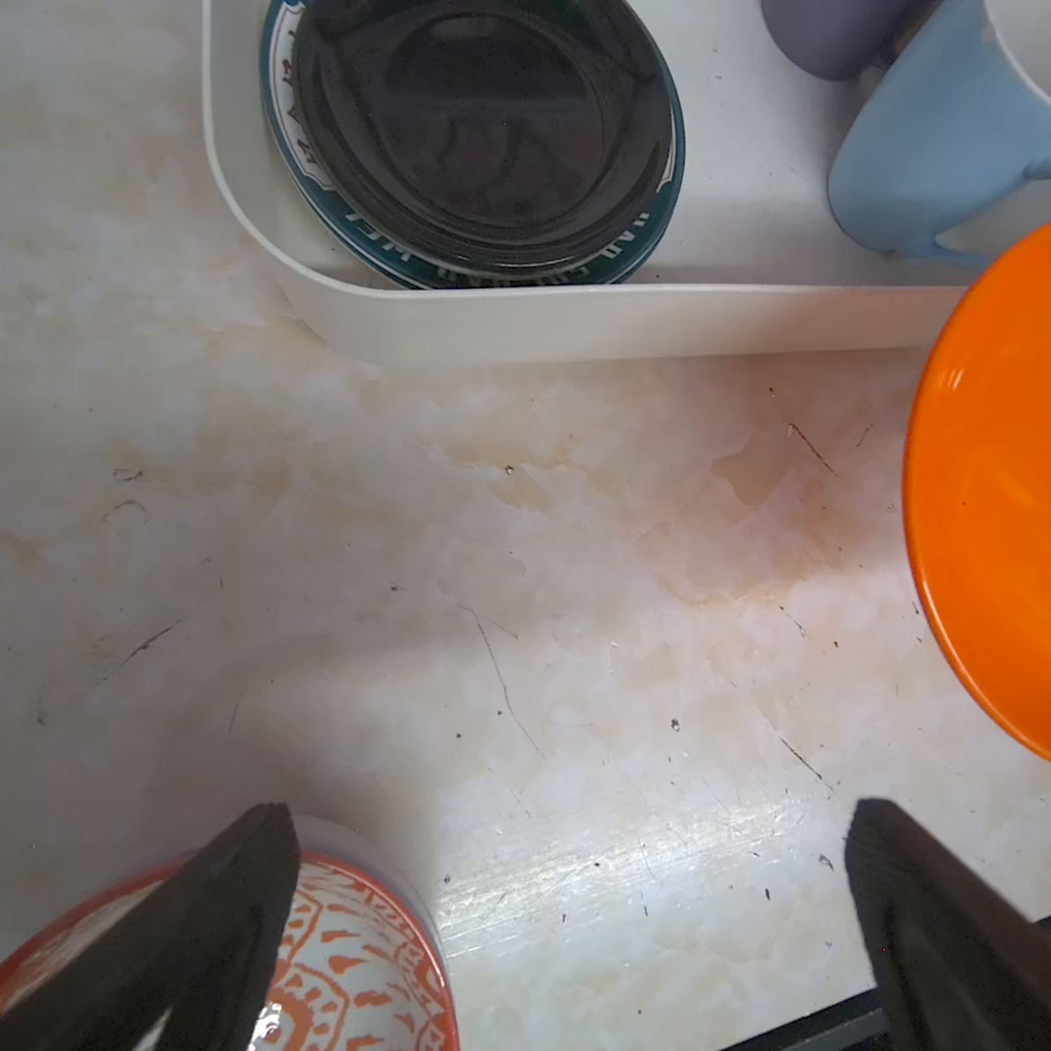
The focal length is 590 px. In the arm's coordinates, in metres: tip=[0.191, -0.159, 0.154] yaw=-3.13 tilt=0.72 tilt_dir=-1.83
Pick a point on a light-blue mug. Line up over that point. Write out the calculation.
Light-blue mug: pixel (1011, 78)
Where the gripper would land: (471, 732)
Error right in the picture ≈ 0.186 m
Error up in the picture ≈ 0.223 m
Picture right, in the arm's axes = (cos(yaw), sin(yaw)) = (cos(-3.13), sin(-3.13)) = (-1.000, -0.012)
Picture up, in the arm's axes = (-sin(yaw), cos(yaw)) = (0.012, -1.000)
Move = error right × picture right + error up × picture up = 0.186 × (-1.000, -0.012) + 0.223 × (0.012, -1.000) = (-0.183, -0.225) m
New position = tip + move = (0.191, -0.159) + (-0.183, -0.225) = (0.008, -0.384) m
Length of the move = √((-0.183)² + (-0.225)²) = 0.290 m
Lined up before moving (within 0.02 m)? 0.290 ≥ 0.02, so no
